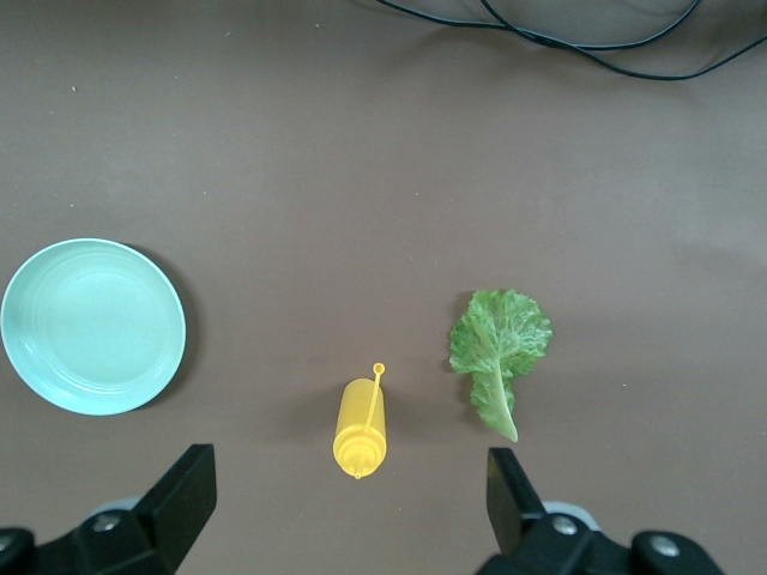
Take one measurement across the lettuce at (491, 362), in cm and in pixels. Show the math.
True size ≈ 14.2 cm
Opposite edges: (477, 407), (515, 291)
Apparent size = sqrt((515 - 477)^2 + (407 - 291)^2) = 122 px
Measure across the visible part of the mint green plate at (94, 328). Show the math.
True size ≈ 19.9 cm
Opposite edges: (27, 261), (158, 392)
Apparent size = sqrt((158 - 27)^2 + (392 - 261)^2) = 185 px
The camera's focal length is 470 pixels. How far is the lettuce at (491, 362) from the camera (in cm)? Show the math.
Distance = focal length * true size / apparent size = 470 * 14.2 / 122 = 54.7 cm
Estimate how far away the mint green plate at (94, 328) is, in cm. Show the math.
Distance = focal length * true size / apparent size = 470 * 19.9 / 185 = 50.6 cm
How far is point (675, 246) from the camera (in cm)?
54.5
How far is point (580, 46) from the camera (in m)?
0.510
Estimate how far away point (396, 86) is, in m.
0.512
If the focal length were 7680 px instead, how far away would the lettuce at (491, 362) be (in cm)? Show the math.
Distance = focal length * true size / apparent size = 7680 * 14.2 / 122 = 893.9 cm
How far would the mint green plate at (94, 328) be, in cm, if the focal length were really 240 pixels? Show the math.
Distance = focal length * true size / apparent size = 240 * 19.9 / 185 = 25.8 cm
